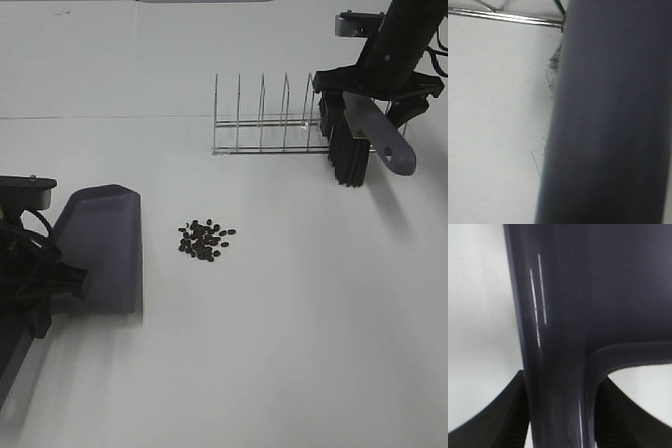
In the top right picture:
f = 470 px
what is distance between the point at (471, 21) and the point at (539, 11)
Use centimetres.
3.2

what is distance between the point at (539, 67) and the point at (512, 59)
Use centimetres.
1.3

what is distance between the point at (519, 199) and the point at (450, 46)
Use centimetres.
7.7

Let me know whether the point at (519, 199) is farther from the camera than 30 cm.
no

